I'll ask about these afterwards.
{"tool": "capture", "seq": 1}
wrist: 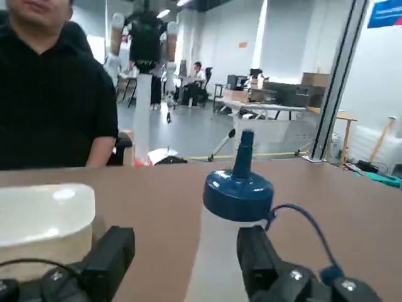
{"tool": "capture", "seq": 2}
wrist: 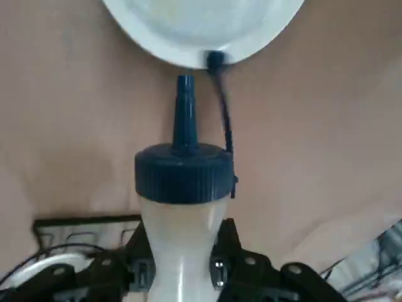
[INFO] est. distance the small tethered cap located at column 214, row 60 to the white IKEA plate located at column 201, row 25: 34 mm.
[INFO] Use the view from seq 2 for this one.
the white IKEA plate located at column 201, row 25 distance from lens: 230 mm.
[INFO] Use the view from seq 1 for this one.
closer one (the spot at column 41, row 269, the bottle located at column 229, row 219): The bottle located at column 229, row 219.
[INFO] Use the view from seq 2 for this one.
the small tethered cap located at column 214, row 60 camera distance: 239 mm.
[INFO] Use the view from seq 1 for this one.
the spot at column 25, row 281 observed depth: 257 mm.
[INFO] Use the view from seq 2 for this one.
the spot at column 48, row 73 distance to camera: 237 mm.
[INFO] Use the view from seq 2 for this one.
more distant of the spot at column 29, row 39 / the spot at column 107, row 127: The spot at column 107, row 127.
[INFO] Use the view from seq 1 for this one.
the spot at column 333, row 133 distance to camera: 3484 mm.
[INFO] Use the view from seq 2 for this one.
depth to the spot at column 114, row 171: 346 mm.
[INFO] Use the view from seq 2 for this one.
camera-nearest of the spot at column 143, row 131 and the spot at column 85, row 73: The spot at column 85, row 73.
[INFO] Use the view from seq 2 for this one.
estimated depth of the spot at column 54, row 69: 236 mm.
